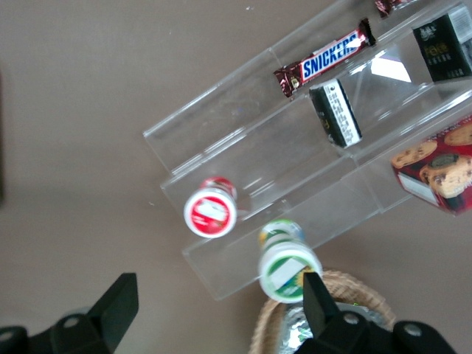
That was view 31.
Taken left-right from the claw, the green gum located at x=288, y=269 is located 0.05 meters right.
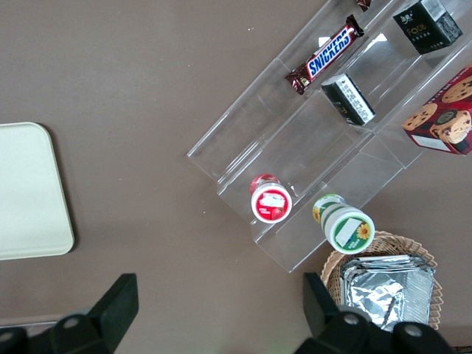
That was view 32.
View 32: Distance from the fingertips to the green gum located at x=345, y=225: 0.22 meters.
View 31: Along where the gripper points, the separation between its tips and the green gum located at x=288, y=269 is 0.10 meters.
